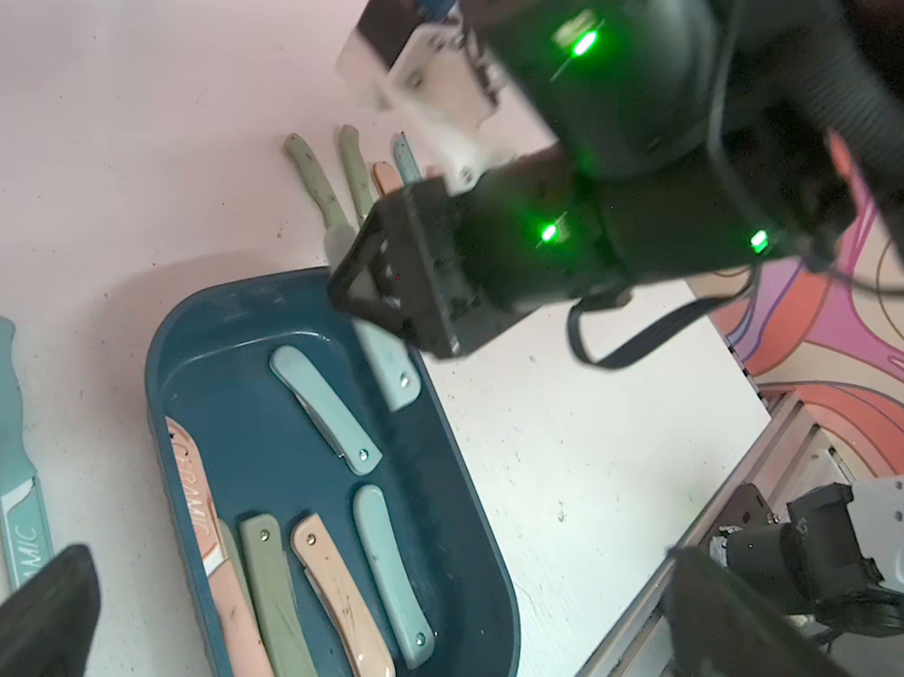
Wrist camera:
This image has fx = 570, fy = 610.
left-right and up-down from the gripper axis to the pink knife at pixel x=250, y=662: Left by 2 inches and down by 8 inches
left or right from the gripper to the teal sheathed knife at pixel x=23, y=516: Left
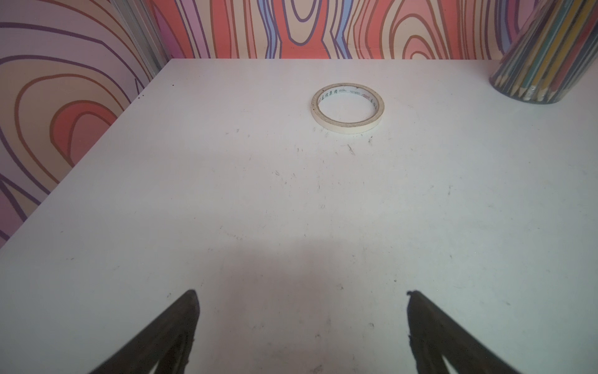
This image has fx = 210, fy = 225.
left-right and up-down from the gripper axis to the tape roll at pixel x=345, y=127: Right by 2 inches and up by 1 inch
